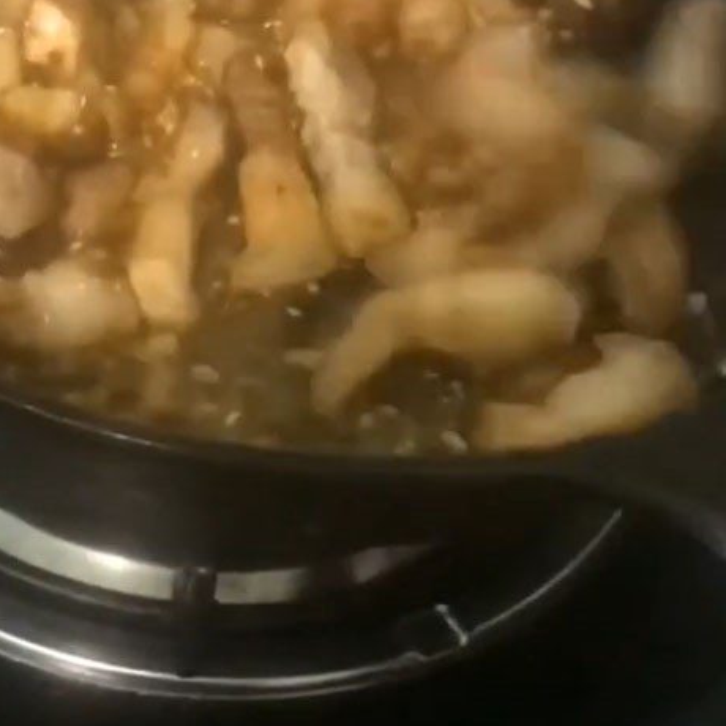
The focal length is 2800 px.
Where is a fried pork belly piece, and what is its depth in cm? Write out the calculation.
Pixel: (450, 329)
Edges: (321, 360), (573, 294)
Apparent size = √((573 - 321)² + (360 - 294)²) = 260 px
Real size ≈ 5.9 cm
Distance from the camera = focal length · real size / apparent size = 2800 · 5.9 / 260 = 63.5 cm
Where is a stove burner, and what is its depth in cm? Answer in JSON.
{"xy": [133, 594], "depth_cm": 64.2}
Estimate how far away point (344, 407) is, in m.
0.645
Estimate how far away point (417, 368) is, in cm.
65.8
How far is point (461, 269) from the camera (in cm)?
64.2
